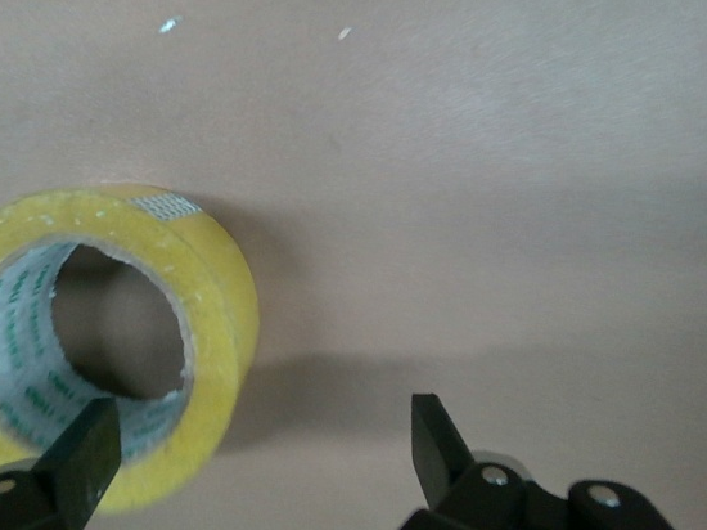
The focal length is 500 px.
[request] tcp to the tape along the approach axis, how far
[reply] Around 0.6cm to go.
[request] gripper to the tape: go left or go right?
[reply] The answer is left.
